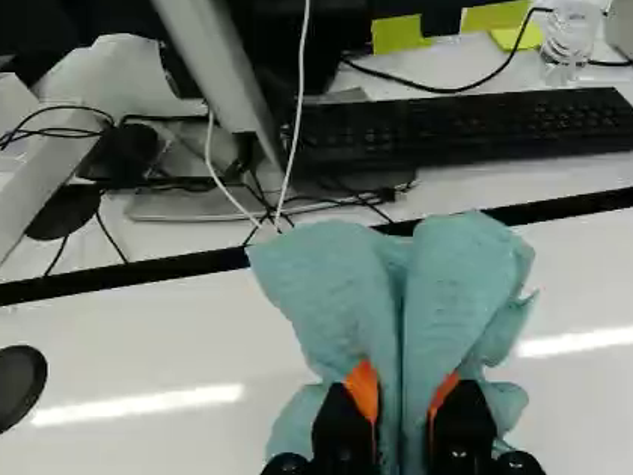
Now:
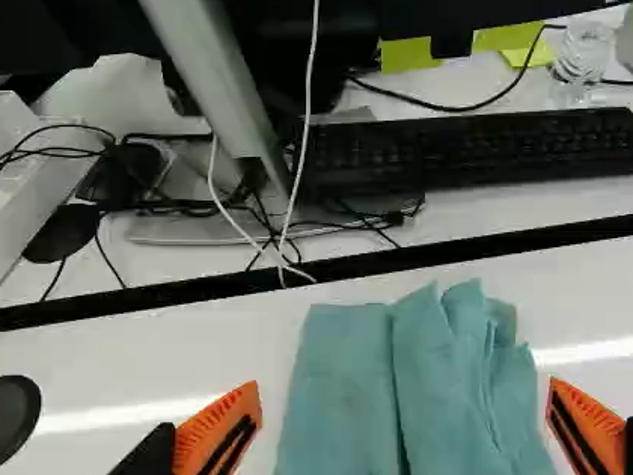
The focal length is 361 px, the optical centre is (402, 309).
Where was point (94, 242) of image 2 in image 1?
[95, 219]
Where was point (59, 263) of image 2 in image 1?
[61, 240]
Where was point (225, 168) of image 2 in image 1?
[221, 145]
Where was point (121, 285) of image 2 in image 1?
[123, 260]
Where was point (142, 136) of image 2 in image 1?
[140, 117]
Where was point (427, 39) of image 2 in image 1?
[417, 17]
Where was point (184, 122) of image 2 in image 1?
[181, 104]
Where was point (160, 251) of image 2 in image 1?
[160, 227]
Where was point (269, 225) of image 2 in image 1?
[264, 201]
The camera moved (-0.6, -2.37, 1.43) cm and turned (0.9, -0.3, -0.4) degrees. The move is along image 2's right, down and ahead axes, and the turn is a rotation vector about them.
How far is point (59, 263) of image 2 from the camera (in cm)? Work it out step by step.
Same point in image 1: (61, 240)
Lens distortion: too large to triangulate
Depth by eye ≈ 38.8 cm
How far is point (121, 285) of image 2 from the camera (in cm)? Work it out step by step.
Same point in image 1: (123, 260)
Lens distortion: small
Corrected for the turn = (123, 260) rotated by (-0.9, 0.3, 0.4) degrees = (127, 264)
Shift in y = 264 - 285 = -21 px
Pixels from centre = 264 - 309 = -45 px
Depth = (focal length · move down - pixels from centre · move ahead) / shift = (361 · (-2.37) - (-45) · 1.43) / (-21) = (-855.57 - (-64.35)) / (-21) = -791.22 / (-21) = 37.7 cm
